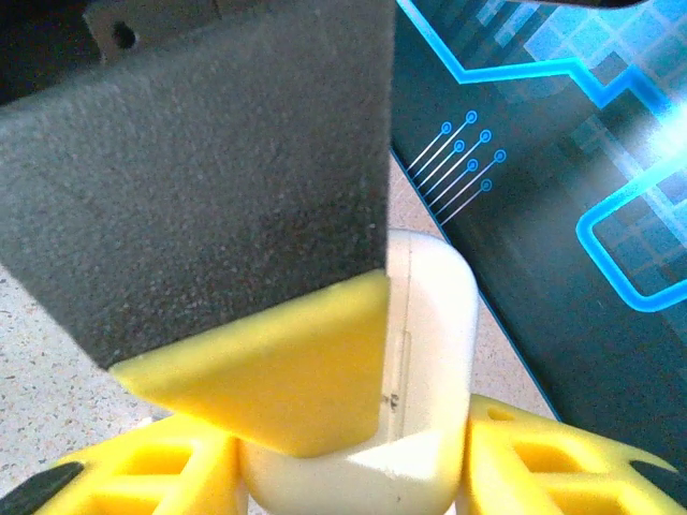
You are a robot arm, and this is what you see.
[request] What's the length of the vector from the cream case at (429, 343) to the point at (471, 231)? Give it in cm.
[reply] Approx. 57.8 cm.
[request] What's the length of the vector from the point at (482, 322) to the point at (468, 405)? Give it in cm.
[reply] Approx. 51.3 cm.
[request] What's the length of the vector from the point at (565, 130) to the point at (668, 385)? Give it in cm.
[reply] Approx. 31.2 cm.
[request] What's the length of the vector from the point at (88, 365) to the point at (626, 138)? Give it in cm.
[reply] Approx. 56.0 cm.
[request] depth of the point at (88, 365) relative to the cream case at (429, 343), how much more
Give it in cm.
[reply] Approx. 22.9 cm.
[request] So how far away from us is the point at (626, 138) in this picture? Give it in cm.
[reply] Approx. 45.8 cm.
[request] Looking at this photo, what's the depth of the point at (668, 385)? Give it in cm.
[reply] Approx. 45.8 cm.
